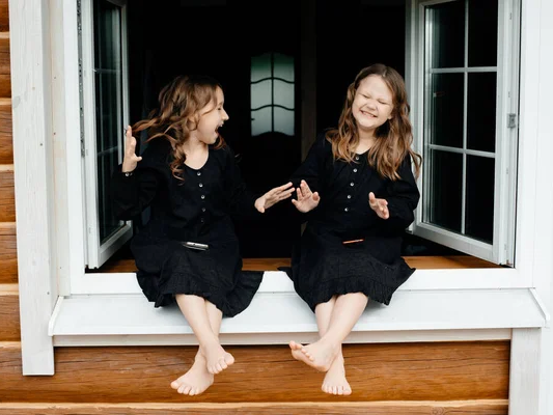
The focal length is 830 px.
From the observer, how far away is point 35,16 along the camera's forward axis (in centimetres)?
283

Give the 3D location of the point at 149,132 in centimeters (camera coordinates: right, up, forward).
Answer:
(-48, 29, 318)

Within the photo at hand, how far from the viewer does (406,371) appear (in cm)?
307

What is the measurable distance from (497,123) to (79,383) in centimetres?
184

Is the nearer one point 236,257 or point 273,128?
point 236,257

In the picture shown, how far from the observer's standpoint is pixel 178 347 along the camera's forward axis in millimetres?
3021

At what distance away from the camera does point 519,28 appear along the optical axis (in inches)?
118

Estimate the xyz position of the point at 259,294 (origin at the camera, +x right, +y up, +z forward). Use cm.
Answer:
(-6, -32, 311)

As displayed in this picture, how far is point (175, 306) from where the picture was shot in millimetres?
2998

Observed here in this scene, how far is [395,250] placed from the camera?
3.17 metres

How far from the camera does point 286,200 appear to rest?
708cm

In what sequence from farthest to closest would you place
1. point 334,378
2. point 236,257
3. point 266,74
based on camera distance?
point 266,74 > point 236,257 > point 334,378

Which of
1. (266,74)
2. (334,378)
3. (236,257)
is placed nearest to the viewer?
(334,378)

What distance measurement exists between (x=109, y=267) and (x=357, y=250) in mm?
1016

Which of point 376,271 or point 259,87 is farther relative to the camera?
point 259,87

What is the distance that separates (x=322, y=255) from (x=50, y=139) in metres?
1.05

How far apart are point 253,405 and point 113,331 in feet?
1.97

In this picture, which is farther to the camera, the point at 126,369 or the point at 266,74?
the point at 266,74

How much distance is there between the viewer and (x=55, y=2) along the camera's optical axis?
2920 mm

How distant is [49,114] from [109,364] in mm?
929

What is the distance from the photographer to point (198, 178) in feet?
10.2

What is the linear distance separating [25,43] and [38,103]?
8.2 inches

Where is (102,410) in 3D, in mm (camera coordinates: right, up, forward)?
(-648, -754, 3092)
